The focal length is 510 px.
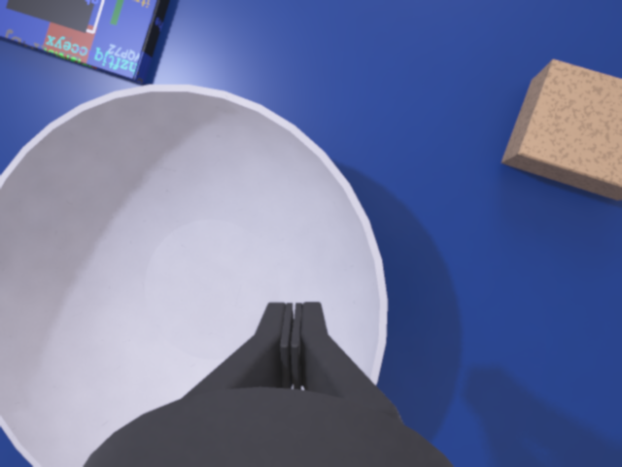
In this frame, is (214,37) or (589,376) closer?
(589,376)

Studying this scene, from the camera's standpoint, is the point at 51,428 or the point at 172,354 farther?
the point at 172,354

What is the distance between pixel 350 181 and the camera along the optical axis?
27.6 cm

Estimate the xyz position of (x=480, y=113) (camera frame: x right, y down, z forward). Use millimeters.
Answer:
(89, -63, 266)

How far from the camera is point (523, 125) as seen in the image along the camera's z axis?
241 mm

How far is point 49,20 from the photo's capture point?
288 mm

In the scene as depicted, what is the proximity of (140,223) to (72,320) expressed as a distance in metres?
0.064

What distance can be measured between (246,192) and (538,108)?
0.491 ft

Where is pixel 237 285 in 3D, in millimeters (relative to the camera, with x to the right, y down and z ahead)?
(-41, 29, 282)

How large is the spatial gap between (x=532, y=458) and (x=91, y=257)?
26.1 cm

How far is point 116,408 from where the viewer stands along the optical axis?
0.271m

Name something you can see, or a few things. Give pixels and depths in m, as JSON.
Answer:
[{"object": "bowl", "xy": [164, 258], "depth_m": 0.288}, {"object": "box", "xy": [570, 129], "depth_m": 0.227}]

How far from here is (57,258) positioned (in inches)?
10.70

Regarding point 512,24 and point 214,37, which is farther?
point 214,37

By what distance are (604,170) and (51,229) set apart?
0.890 ft

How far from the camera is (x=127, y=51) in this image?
28.1 cm

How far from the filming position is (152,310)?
29.0 cm

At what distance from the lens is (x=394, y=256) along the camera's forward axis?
0.274 meters
